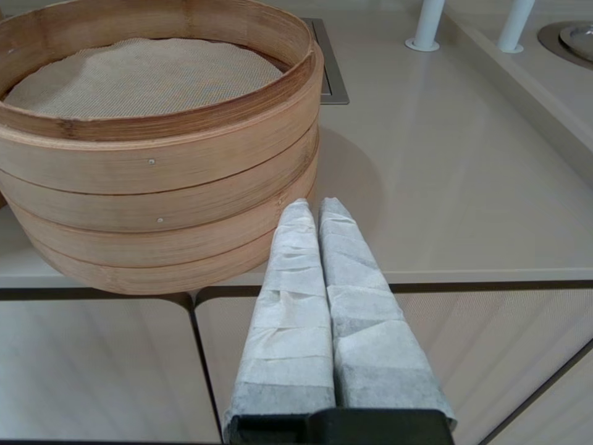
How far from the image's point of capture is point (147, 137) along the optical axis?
222mm

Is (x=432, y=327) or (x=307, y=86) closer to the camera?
(x=307, y=86)

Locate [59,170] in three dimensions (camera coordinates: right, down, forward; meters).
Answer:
(-0.140, -0.031, 0.229)

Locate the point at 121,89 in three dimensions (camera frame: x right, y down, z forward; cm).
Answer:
(-16.1, -12.2, 35.7)

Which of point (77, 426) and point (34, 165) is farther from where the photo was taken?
point (77, 426)

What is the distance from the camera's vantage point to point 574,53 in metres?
0.664

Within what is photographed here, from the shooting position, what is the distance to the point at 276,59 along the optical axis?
38.9cm

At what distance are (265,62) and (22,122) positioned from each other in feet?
0.775

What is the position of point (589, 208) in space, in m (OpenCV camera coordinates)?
(0.294, -0.014, 0.408)

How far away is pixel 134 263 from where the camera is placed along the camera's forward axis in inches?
11.19

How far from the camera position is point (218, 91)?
359 millimetres

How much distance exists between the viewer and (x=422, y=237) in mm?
375

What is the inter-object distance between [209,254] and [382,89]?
39.5cm

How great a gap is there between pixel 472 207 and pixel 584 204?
0.117m

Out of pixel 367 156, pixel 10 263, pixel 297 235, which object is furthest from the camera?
pixel 367 156

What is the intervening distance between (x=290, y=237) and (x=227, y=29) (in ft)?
1.211

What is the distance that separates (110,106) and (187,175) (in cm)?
15.4

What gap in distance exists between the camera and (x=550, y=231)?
0.385 metres

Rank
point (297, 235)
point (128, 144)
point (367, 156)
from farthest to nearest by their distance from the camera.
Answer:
point (367, 156)
point (128, 144)
point (297, 235)

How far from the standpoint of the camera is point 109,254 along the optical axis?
10.96 inches

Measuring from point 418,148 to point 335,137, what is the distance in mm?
98

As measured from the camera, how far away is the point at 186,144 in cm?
22.8

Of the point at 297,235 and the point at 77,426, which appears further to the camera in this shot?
the point at 77,426
